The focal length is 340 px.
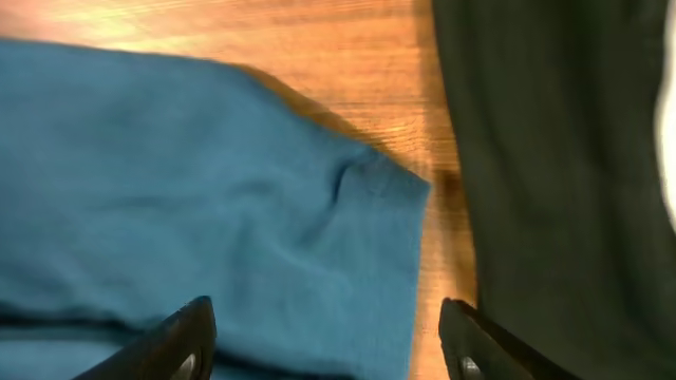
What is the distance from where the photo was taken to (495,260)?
0.160 m

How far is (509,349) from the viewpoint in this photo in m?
0.064

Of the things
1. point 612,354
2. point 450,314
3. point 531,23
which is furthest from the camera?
point 612,354

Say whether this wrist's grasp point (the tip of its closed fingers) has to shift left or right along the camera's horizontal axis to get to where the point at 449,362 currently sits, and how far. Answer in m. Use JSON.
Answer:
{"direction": "right", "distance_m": 0.030}

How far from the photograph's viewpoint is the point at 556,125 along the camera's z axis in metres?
0.140

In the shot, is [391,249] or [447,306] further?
[391,249]

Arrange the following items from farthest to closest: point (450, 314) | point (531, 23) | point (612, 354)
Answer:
1. point (612, 354)
2. point (531, 23)
3. point (450, 314)

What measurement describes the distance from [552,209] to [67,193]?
25.4 centimetres

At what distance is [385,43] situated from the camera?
15.9 cm

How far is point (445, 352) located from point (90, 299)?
0.693ft

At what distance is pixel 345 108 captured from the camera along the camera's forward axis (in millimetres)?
166

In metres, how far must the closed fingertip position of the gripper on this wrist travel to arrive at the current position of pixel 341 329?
0.098

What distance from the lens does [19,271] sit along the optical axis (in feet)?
0.684

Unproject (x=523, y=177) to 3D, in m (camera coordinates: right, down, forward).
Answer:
(0.082, -0.005, 0.148)

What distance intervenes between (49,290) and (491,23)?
28.2cm

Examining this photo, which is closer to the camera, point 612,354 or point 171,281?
point 612,354

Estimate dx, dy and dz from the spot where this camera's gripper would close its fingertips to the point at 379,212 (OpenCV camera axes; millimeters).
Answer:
(22, -23, 74)

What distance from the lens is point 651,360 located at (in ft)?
0.501

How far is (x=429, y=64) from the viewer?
0.517ft

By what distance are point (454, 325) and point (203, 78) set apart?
0.515ft

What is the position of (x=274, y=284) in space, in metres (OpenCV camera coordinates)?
(-0.033, 0.052, 0.186)

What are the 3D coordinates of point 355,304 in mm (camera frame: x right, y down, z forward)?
(11, 61, 180)

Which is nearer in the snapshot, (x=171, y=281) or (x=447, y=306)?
(x=447, y=306)

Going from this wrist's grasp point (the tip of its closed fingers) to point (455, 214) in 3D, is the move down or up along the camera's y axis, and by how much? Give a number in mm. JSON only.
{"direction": "up", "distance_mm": 22}

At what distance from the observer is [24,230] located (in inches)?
8.03

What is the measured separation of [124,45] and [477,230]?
0.663 feet

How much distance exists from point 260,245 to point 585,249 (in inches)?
6.03
